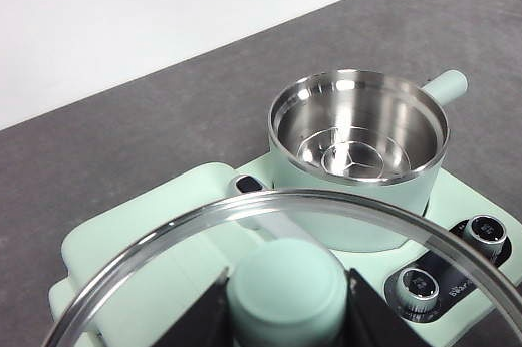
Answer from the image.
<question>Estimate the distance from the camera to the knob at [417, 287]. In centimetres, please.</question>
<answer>35.4 cm</answer>
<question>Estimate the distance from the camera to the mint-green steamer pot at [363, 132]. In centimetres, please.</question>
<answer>46.2 cm</answer>
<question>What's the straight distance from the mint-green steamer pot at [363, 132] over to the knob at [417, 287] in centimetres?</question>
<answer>17.1 cm</answer>
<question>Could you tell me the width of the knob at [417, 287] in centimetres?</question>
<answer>3.1 cm</answer>
